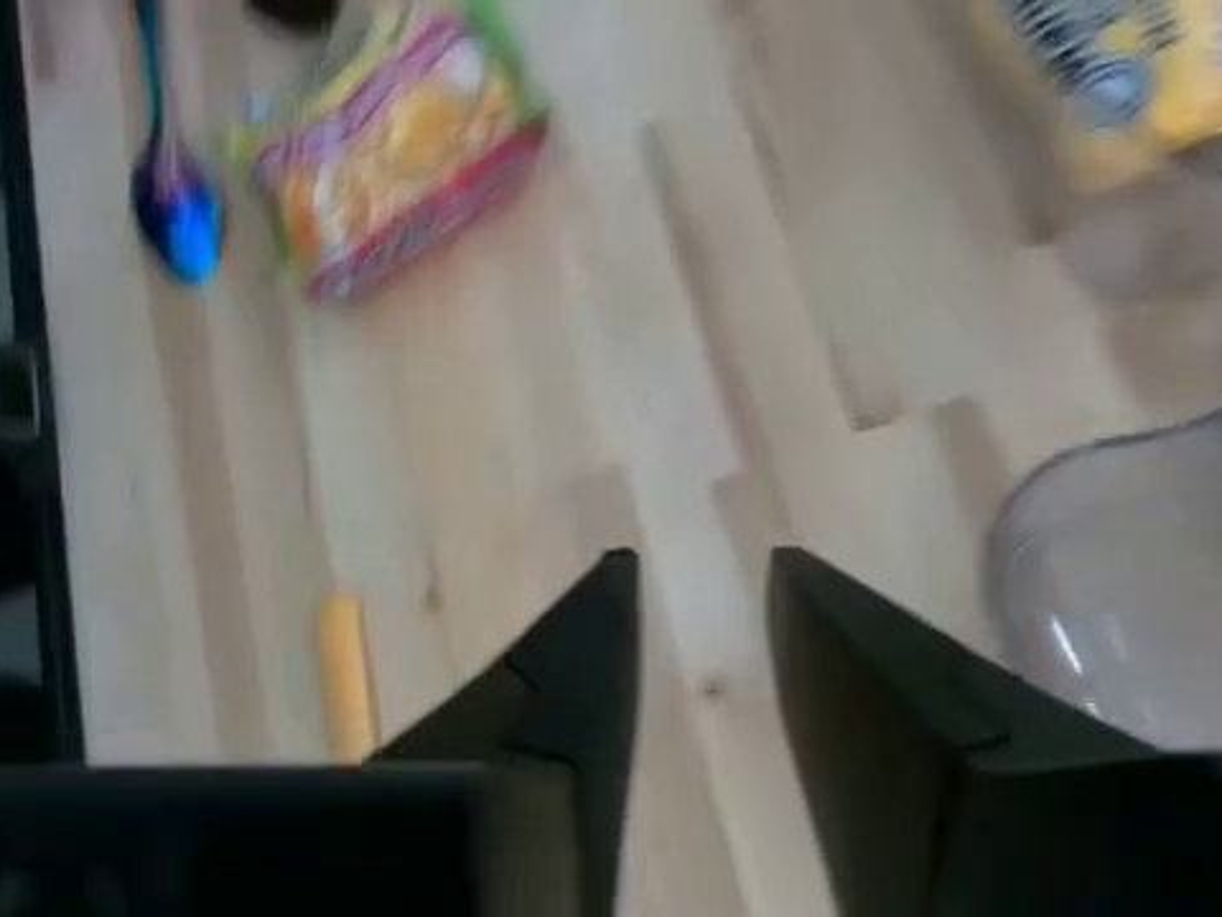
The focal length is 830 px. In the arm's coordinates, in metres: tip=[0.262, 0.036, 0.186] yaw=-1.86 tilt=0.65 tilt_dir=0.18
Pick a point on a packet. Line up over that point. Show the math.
Packet: at (398, 115)
Going straight down, the gripper lands at: (854, 615)
Offset right in the picture ≈ -0.163 m
Offset up in the picture ≈ 0.196 m
Picture right, in the arm's axes = (cos(yaw), sin(yaw)) = (cos(-1.86), sin(-1.86)) = (-0.285, -0.958)
Picture up, in the arm's axes = (-sin(yaw), cos(yaw)) = (0.958, -0.285)
Move = offset right * picture right + offset up * picture up = -0.163 * (-0.285, -0.958) + 0.196 * (0.958, -0.285) = (0.234, 0.100) m
Target = tip + move = (0.262, 0.036) + (0.234, 0.100) = (0.496, 0.136) m
Distance to move = sqrt(0.234^2 + 0.100^2) = 0.254 m
Lined up to begin with (within 0.02 m)? 0.254 >= 0.02, so no
